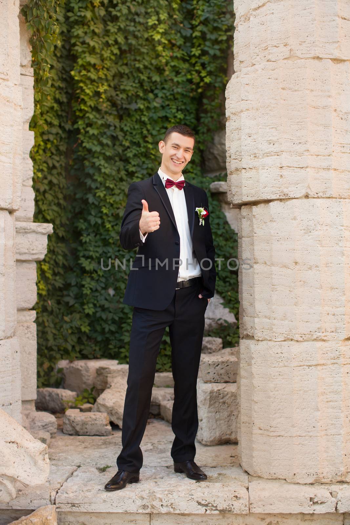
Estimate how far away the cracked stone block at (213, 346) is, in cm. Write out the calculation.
Endpoints: (202, 345), (222, 345)
True size ~ 27.1 cm
Size in the image = 222 - 202 = 20 px
Focal length ~ 540 px
Distance from the camera = focal length * true size / size in the image = 540 * 27.1 / 20 = 731.7 cm
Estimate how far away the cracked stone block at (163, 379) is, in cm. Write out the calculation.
Endpoints: (154, 382), (173, 382)
True size ~ 25.5 cm
Size in the image = 173 - 154 = 19 px
Distance from the camera = focal length * true size / size in the image = 540 * 25.5 / 19 = 724.7 cm
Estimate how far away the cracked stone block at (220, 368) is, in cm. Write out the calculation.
Endpoints: (199, 367), (237, 367)
True size ~ 33.8 cm
Size in the image = 237 - 199 = 38 px
Distance from the camera = focal length * true size / size in the image = 540 * 33.8 / 38 = 480.3 cm
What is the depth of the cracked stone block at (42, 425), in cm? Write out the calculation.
Endpoints: (23, 415), (57, 423)
True size ~ 33.3 cm
Size in the image = sqrt((57 - 23)**2 + (423 - 415)**2) = 35 px
Distance from the camera = focal length * true size / size in the image = 540 * 33.3 / 35 = 513.8 cm
